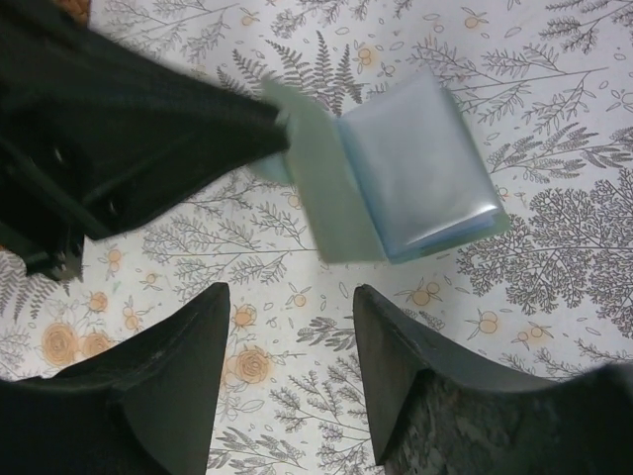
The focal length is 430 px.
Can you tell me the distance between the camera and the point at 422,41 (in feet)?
1.06

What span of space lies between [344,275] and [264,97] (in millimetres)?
168

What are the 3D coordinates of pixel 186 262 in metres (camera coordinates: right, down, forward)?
(-0.109, 0.021, 0.352)

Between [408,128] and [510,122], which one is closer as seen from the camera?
[408,128]

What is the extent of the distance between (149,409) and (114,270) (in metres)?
0.33

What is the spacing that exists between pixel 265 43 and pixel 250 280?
0.20m

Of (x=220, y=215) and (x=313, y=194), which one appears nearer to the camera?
(x=313, y=194)

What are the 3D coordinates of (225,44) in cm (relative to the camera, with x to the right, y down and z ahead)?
(-7.8, -16.4, 36.0)

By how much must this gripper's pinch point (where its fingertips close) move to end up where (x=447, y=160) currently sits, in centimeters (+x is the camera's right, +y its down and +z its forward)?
(5.6, -4.8, 0.9)

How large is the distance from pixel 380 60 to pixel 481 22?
2.95 inches

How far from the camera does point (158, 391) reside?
0.240 feet

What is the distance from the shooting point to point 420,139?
160mm

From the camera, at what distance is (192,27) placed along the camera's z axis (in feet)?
1.21

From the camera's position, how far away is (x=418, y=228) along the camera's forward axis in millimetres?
160

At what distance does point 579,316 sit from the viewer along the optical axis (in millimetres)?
287

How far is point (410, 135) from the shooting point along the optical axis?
6.32 inches

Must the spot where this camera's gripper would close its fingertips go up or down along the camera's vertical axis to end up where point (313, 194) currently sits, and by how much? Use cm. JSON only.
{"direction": "up", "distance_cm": 3.8}

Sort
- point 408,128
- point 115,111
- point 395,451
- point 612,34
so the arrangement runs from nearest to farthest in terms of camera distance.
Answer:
point 395,451, point 115,111, point 408,128, point 612,34

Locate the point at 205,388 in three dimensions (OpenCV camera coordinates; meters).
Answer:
(-0.030, 0.040, 0.111)

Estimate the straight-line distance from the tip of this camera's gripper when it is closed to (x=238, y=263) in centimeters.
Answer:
20.0

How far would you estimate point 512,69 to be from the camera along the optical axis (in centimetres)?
30.8

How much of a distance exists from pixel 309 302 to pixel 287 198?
3.25 inches

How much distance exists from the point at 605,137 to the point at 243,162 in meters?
0.25

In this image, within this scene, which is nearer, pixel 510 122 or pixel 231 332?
pixel 510 122

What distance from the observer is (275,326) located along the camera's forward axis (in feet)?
1.09

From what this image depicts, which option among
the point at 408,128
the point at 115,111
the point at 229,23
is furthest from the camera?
the point at 229,23

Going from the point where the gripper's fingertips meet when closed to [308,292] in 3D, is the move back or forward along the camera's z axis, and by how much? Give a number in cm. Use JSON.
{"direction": "forward", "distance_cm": 17.9}
